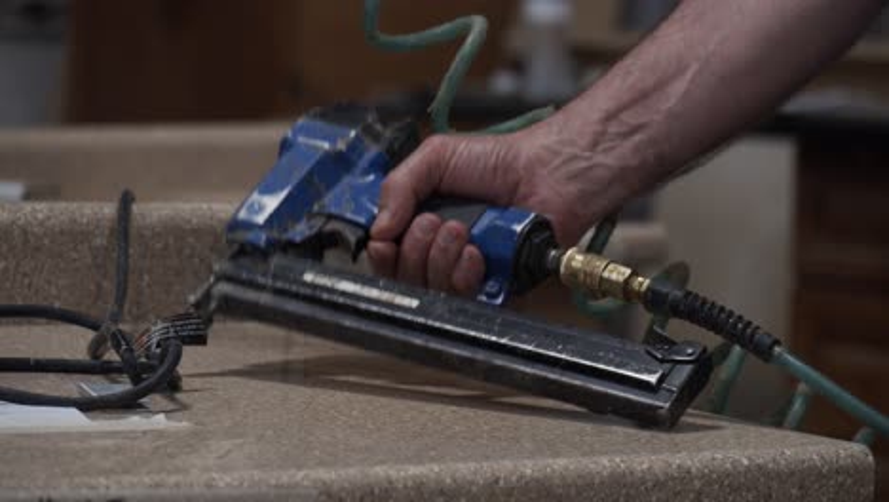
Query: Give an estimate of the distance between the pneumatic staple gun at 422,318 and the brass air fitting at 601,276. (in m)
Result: roughly 0.127 metres
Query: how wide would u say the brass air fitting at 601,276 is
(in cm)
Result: roughly 2.8 centimetres
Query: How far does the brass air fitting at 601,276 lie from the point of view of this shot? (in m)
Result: roughly 1.923 metres
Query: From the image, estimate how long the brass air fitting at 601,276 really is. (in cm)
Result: roughly 6.1 centimetres
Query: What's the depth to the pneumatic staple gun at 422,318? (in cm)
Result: roughly 190.4 centimetres
